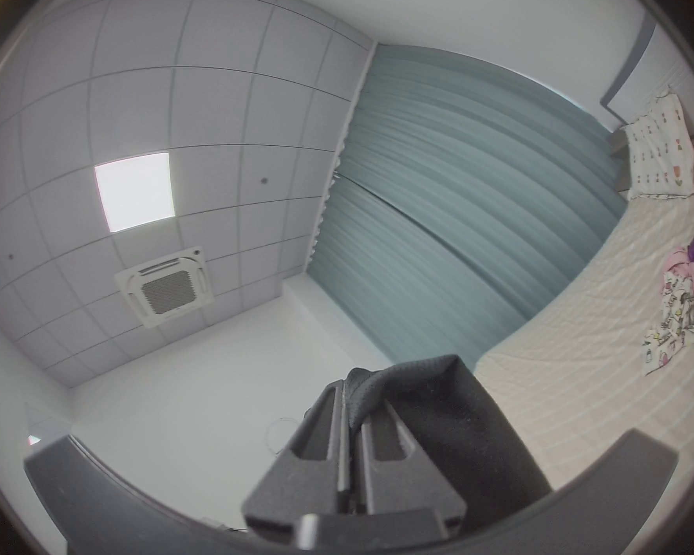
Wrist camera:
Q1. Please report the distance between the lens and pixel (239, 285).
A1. Approximately 2.59 m

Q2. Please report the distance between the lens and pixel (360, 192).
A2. Approximately 2.24 m

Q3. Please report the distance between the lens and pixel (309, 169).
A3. Approximately 2.15 m

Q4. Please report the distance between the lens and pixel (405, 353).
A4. Approximately 2.52 m

